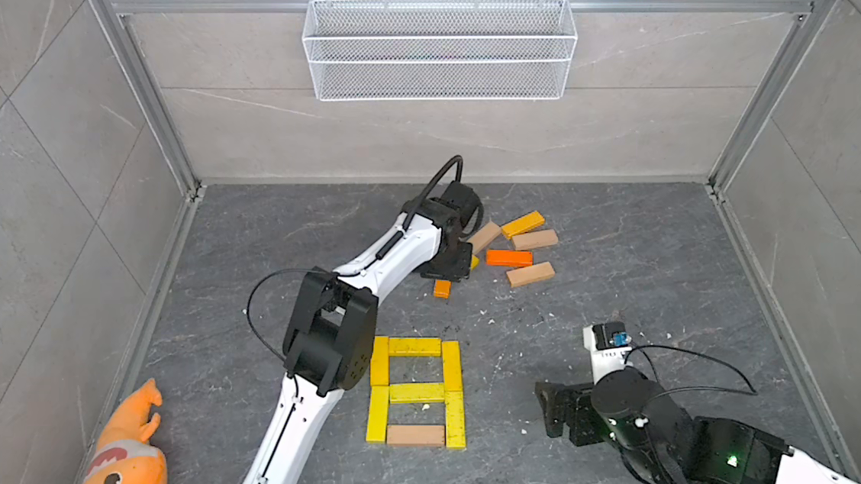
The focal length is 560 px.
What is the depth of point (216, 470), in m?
0.851
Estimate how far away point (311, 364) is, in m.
0.654
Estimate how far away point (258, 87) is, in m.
1.079
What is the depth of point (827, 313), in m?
0.969
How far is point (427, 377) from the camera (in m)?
0.942
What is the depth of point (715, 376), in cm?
94.5
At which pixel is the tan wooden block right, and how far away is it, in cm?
(397, 435), 86.9 cm
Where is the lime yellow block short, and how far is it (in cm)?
(451, 350), 96.0 cm
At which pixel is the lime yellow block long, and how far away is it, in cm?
(421, 392), 91.3 cm
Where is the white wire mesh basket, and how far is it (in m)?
(354, 56), 0.898 m
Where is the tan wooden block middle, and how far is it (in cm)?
(537, 238), 112.7 cm
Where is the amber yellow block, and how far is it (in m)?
(530, 221), 1.158 m
